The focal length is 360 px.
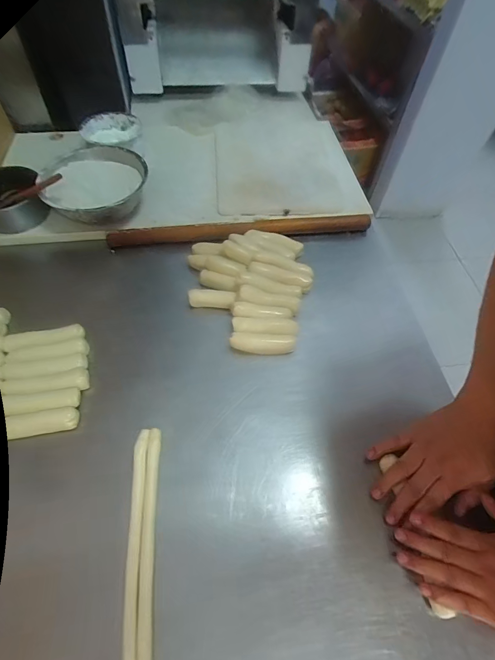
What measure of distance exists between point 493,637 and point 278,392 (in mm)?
357

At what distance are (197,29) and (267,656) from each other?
1265 mm

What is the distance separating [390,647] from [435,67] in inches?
73.56

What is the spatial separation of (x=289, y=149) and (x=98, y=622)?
0.942m

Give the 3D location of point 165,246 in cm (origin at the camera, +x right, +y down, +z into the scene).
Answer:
(-15.9, -16.3, 69.8)

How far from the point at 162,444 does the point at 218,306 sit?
24.8 centimetres

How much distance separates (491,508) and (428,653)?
0.168 metres

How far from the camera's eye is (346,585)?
410mm

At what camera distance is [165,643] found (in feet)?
1.216

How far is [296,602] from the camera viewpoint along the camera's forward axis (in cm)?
39.9

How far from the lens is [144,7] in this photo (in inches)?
34.01

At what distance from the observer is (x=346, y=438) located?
0.503 meters

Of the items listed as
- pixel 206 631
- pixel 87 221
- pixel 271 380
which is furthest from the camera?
pixel 87 221

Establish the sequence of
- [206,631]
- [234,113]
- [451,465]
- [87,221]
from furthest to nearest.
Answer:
1. [234,113]
2. [87,221]
3. [451,465]
4. [206,631]

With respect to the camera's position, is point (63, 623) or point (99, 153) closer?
point (63, 623)

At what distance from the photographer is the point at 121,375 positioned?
1.842ft

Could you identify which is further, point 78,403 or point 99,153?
point 99,153

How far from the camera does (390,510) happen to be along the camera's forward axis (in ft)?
1.448

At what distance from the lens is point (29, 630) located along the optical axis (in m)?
0.373

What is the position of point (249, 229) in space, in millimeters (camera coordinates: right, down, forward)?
(4, -197, 703)

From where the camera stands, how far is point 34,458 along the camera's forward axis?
465 millimetres

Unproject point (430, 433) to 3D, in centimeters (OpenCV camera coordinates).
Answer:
(23.4, 13.2, 45.9)

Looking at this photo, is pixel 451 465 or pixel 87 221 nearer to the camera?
pixel 451 465
